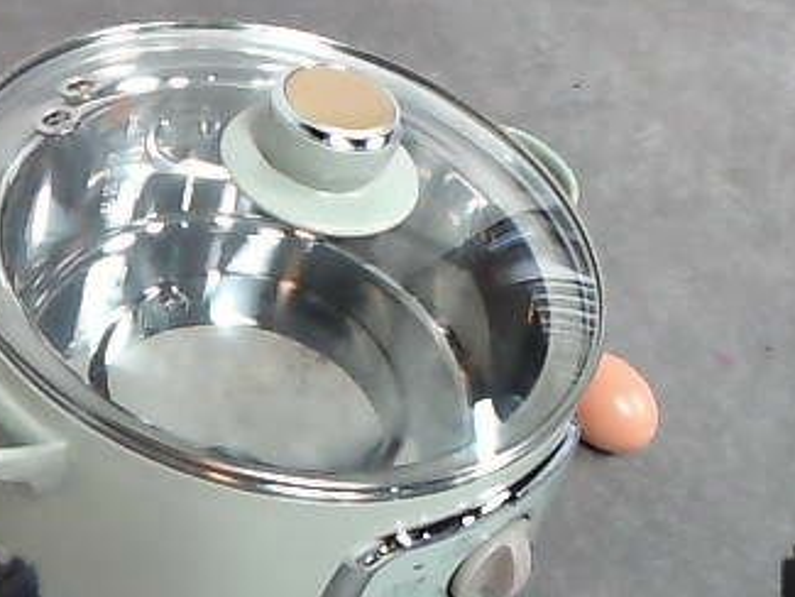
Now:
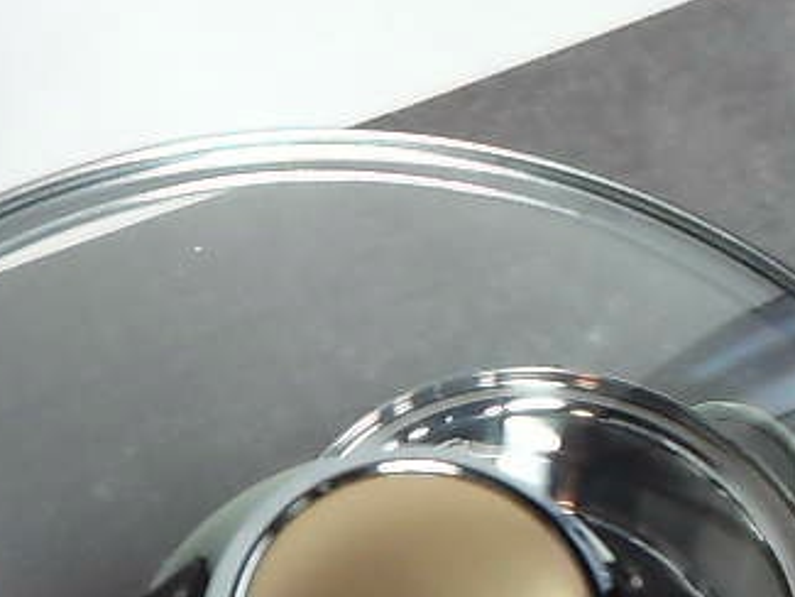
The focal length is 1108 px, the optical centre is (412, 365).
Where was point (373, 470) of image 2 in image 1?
moved
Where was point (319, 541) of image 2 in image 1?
moved
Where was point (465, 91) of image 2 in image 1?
out of view
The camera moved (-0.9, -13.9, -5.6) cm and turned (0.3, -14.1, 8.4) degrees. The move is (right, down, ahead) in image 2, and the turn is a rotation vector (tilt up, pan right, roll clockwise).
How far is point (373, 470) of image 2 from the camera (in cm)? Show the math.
Same point in image 1: it moved, so can't triangulate
Depth by eye ≈ 11.6 cm
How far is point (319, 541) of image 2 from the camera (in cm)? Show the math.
Same point in image 1: it moved, so can't triangulate
Depth by eye ≈ 11.1 cm
